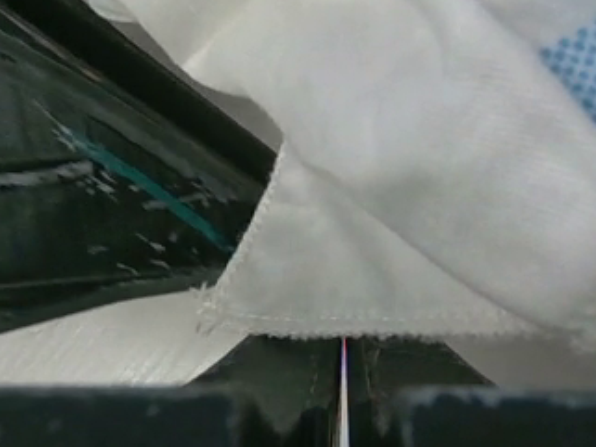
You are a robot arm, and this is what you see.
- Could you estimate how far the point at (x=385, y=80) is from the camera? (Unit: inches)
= 2.4
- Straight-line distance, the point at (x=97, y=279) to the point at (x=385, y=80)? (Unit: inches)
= 3.0
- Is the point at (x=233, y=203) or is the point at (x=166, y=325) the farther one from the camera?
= point at (x=166, y=325)
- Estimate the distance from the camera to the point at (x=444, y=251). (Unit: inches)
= 2.4
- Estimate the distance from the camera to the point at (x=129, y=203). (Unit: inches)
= 4.6
